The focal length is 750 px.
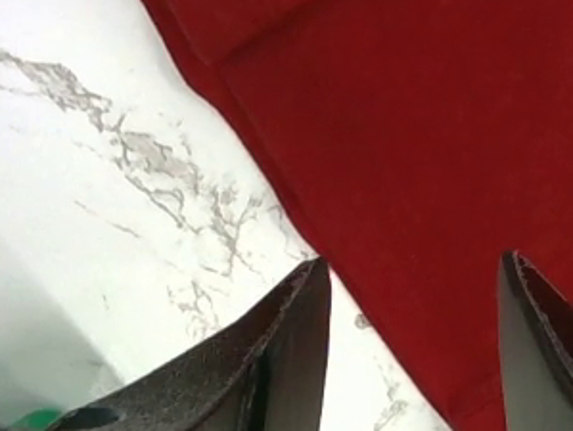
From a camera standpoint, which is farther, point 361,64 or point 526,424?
point 361,64

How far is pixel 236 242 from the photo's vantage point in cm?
24.2

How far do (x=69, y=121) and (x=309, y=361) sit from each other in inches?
5.62

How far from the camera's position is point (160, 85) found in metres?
0.227

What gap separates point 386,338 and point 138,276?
81 millimetres

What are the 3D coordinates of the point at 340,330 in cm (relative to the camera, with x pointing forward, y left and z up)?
(24.9, -1.8, -3.8)

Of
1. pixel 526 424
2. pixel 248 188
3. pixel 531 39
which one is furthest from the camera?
pixel 248 188

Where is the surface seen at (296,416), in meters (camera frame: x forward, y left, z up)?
(0.108, -0.002, -0.028)

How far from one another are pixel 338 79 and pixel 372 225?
0.045 metres

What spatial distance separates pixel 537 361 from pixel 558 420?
15 millimetres

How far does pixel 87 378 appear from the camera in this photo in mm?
266

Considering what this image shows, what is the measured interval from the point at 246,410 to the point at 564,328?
1.85 inches

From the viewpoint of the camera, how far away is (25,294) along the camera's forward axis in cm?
25.7

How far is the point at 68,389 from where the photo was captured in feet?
0.879

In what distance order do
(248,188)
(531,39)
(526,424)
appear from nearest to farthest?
(526,424)
(531,39)
(248,188)

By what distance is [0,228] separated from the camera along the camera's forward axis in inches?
9.83

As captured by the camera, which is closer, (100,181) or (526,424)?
(526,424)

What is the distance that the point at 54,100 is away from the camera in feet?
0.763

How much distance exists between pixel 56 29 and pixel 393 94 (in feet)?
0.320

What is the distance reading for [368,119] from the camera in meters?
0.218

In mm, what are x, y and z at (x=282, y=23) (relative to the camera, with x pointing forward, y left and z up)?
(211, 1, 54)

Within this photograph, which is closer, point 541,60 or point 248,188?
point 541,60

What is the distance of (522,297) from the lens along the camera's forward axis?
11.5cm
